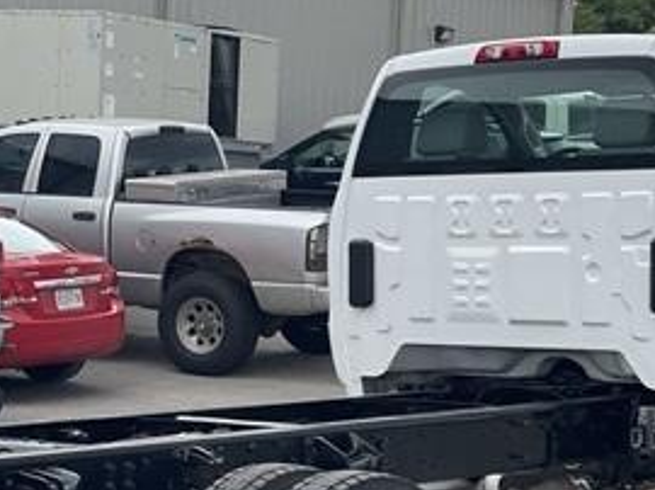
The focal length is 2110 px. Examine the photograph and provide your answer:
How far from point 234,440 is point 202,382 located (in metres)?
10.1

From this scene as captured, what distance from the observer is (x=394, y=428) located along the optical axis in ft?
23.3

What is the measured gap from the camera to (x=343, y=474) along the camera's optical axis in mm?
6269

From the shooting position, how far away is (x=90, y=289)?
15.1m

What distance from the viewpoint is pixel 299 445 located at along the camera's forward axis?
6840 mm

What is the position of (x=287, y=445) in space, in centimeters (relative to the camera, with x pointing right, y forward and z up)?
(-13, 679, -64)

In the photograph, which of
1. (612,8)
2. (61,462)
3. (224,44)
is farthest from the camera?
(612,8)

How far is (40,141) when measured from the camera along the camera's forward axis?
715 inches

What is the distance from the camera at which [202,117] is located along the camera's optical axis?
2271 cm

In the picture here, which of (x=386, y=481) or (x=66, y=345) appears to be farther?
(x=66, y=345)

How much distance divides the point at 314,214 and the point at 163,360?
7.55ft

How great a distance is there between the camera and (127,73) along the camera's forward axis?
69.3 ft

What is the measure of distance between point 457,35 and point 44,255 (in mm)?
17580

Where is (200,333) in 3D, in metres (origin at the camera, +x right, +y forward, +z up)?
(-1.02, 16.95, -0.71)

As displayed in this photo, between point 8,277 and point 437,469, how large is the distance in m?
7.76

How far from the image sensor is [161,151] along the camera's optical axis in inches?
714

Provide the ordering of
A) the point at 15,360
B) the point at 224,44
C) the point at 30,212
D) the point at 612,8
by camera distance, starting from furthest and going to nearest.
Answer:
the point at 612,8 → the point at 224,44 → the point at 30,212 → the point at 15,360

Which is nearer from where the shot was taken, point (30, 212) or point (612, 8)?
point (30, 212)

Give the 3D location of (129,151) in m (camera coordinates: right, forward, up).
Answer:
(-1.66, 17.84, 0.78)

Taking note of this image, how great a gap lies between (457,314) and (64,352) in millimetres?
6897

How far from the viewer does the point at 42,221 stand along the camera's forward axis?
1780 centimetres

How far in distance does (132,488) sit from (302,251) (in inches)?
391

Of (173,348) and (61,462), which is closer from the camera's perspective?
(61,462)
